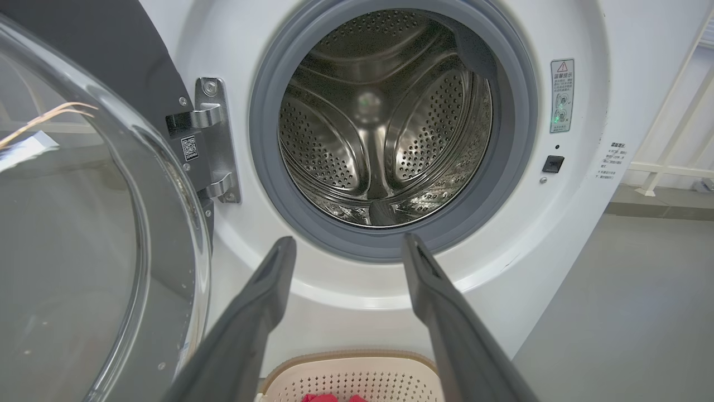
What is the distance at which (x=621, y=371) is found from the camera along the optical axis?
550 millimetres

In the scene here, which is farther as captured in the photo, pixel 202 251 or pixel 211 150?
pixel 211 150

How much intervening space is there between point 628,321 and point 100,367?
3.358 ft

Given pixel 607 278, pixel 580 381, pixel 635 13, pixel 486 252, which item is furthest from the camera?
pixel 607 278

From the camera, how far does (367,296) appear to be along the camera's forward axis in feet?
1.358

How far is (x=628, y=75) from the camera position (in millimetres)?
262

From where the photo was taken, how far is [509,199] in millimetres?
351

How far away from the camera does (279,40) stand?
24.4cm

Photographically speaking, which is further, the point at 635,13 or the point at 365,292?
the point at 365,292

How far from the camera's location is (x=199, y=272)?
17.1 cm

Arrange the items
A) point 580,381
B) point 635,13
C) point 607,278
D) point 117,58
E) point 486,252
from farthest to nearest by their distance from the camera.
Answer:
point 607,278, point 580,381, point 486,252, point 635,13, point 117,58

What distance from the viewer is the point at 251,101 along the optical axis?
0.879ft

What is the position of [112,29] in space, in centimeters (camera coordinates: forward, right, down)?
(15.0, -13.8, -9.4)

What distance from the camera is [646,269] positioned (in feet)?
2.762

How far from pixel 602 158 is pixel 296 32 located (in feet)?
1.168

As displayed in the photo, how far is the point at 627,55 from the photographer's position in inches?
9.97

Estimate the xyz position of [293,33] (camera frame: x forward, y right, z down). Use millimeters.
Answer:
(241, -54, -141)

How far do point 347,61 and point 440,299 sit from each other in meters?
0.526

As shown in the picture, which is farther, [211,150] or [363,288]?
[363,288]

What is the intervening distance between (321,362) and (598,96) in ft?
1.640

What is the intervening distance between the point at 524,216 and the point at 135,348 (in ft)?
1.418

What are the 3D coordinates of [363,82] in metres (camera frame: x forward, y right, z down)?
(0.553, 0.019, -0.224)

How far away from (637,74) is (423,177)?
0.390 m
